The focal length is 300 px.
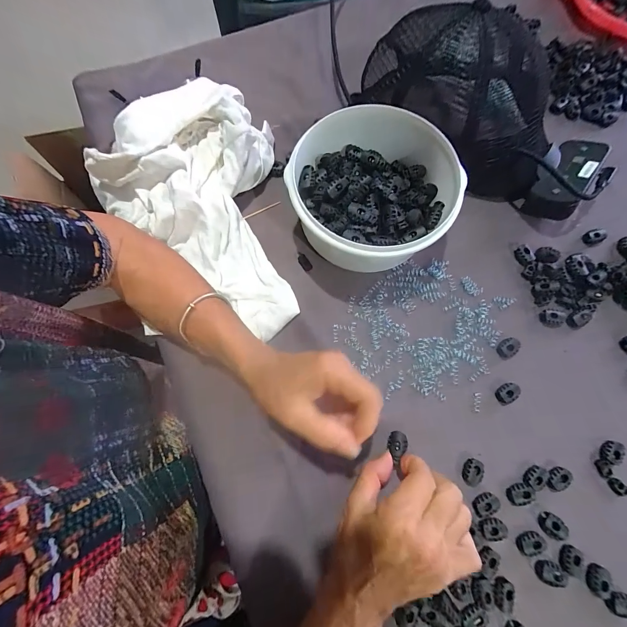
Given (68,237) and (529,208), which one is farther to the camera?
(529,208)

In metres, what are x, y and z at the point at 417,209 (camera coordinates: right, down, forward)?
(0.101, -0.101, 0.291)

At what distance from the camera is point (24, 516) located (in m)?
0.157

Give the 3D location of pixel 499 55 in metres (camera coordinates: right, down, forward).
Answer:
(0.200, -0.277, 0.322)

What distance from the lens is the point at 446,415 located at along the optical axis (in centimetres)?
29.5

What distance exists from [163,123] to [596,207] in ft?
1.639

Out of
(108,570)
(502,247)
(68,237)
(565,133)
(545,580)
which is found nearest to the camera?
(108,570)

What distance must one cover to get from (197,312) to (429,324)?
0.765 feet

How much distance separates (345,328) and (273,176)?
206mm

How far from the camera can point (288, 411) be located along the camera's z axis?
0.743 ft

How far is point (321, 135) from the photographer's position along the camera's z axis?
12.28 inches

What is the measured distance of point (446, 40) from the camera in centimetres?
31.9

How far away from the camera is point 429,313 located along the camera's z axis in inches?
12.72

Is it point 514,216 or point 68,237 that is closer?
point 68,237

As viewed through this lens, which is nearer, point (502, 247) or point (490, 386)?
point (490, 386)

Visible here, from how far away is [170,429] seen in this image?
1.028 feet

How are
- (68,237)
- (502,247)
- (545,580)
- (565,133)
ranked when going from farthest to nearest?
(565,133) > (502,247) > (545,580) > (68,237)

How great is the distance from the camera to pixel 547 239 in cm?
34.8

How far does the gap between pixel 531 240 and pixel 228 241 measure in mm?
344

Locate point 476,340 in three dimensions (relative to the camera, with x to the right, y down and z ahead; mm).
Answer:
(171, 29, 314)

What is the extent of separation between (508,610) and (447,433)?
142 mm

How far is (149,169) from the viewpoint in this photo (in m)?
0.320

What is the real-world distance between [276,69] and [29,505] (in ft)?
1.696
